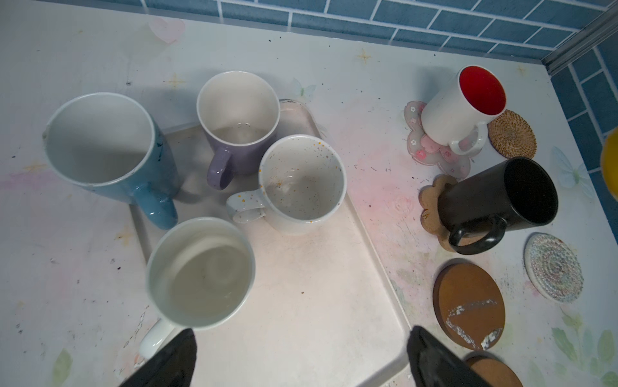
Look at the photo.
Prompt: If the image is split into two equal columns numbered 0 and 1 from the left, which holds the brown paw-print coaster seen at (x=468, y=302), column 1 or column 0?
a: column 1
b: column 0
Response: a

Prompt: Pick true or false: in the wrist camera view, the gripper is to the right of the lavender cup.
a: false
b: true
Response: b

